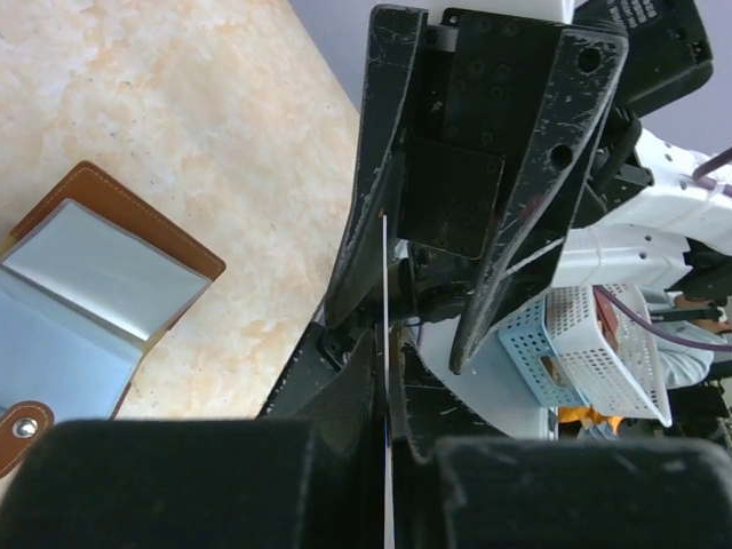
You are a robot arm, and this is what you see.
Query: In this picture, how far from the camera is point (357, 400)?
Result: It's roughly 9 cm from the lens.
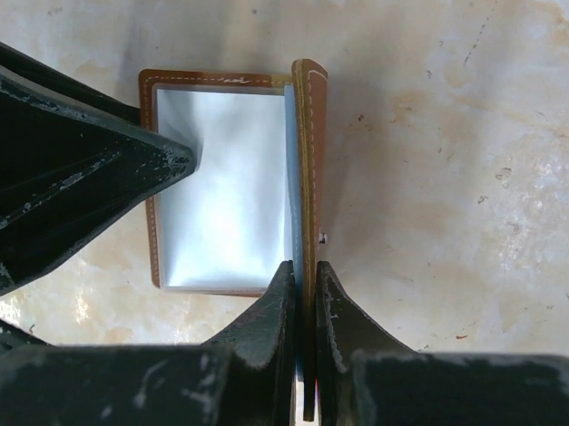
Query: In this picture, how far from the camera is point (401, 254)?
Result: It's roughly 17 cm from the lens.
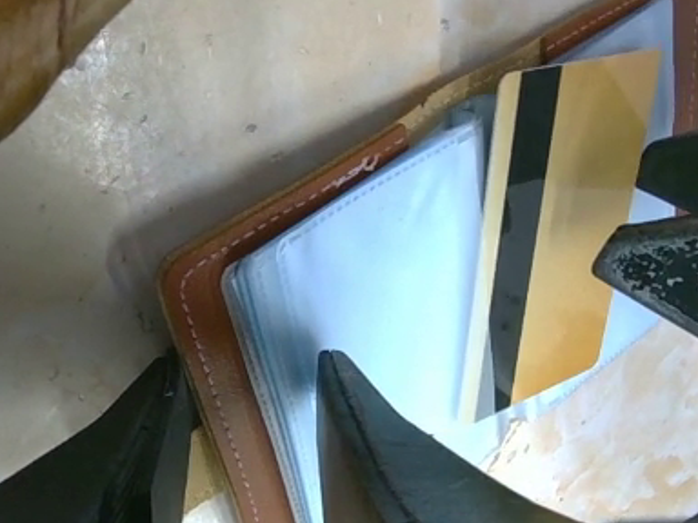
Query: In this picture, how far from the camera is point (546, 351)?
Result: It's roughly 20 cm from the lens.
